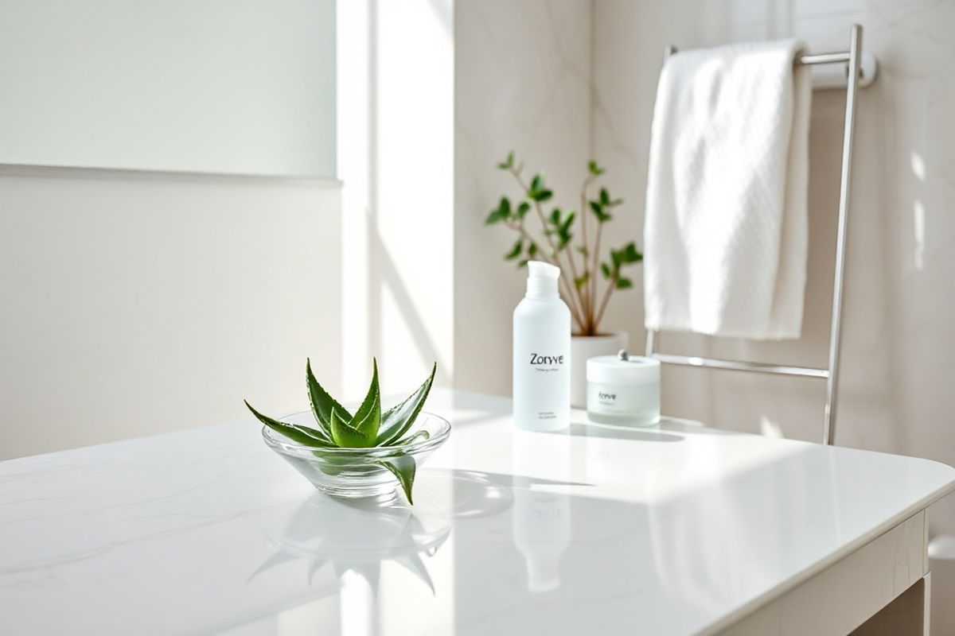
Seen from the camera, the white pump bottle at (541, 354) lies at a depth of 1.554 m.
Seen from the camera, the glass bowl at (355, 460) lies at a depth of 1.300 m.
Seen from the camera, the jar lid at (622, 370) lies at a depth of 1.583 m.
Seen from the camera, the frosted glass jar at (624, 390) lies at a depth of 1.589 m.
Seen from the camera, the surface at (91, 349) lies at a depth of 2.158 m.
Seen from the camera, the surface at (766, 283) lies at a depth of 2.206 m.
